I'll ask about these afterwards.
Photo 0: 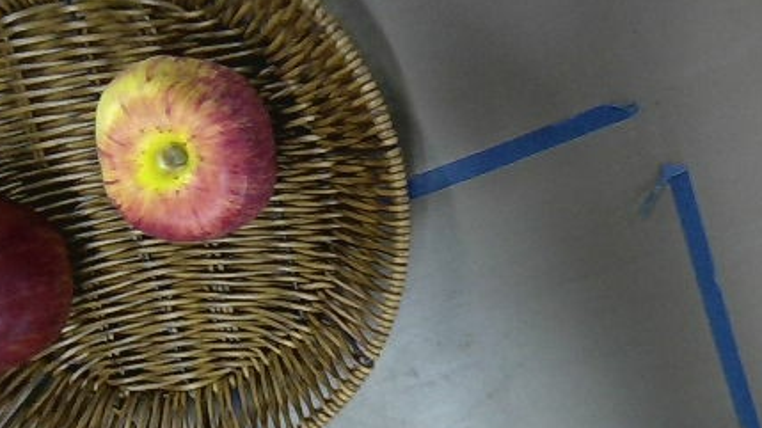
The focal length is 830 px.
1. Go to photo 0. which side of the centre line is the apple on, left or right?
Left.
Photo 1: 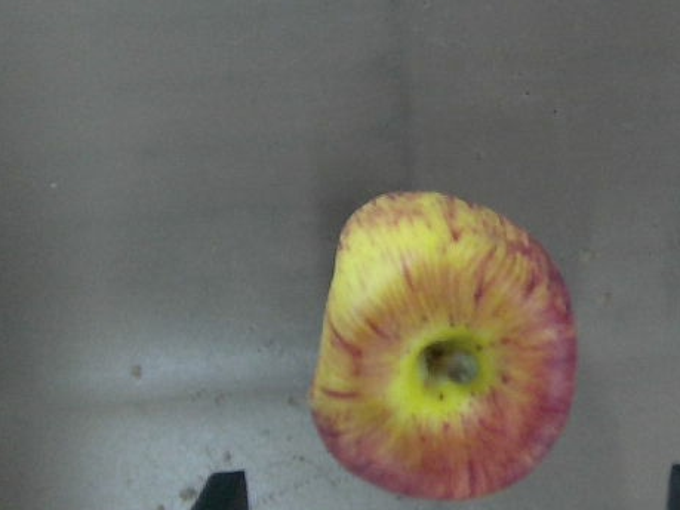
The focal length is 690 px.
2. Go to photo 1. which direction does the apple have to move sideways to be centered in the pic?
Left.
